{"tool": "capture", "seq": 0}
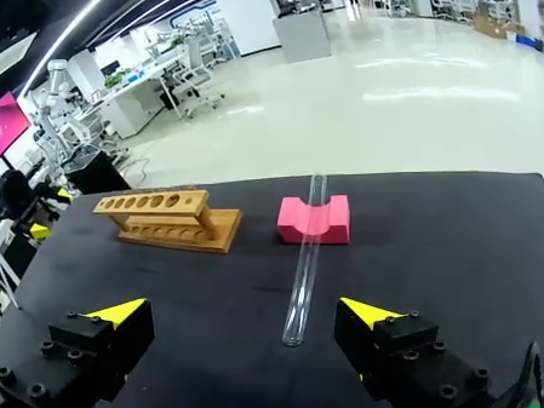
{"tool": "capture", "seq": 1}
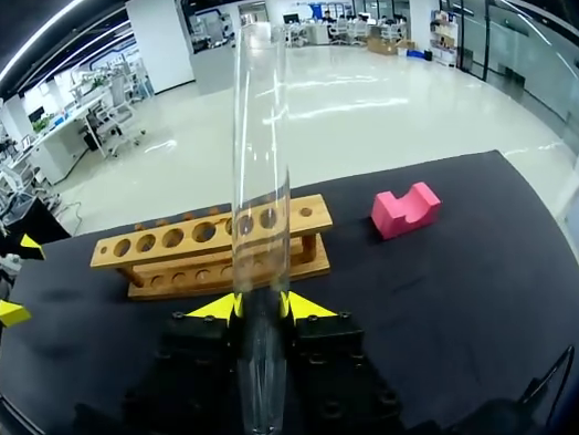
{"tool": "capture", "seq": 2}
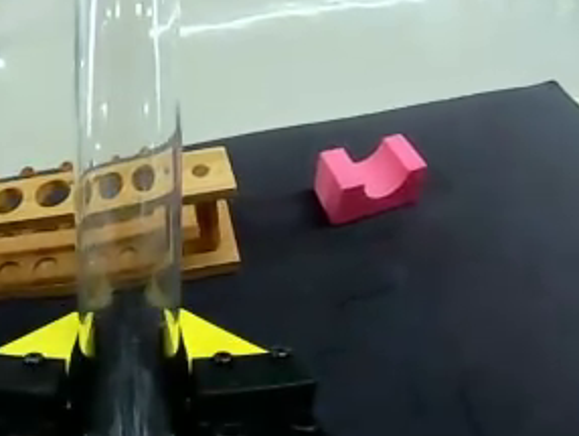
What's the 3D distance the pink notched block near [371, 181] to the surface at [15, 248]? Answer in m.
About 0.27 m.
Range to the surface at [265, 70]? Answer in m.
About 2.01 m.
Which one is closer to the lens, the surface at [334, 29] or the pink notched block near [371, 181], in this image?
The pink notched block near [371, 181].
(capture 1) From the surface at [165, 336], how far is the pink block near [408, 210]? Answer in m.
About 0.27 m.
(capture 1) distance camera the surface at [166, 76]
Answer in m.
About 3.64 m.
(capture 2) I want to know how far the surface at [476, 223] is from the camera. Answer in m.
About 0.34 m.
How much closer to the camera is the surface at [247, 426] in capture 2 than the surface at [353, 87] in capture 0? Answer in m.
2.29 m.
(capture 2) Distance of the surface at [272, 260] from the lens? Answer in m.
About 0.30 m.
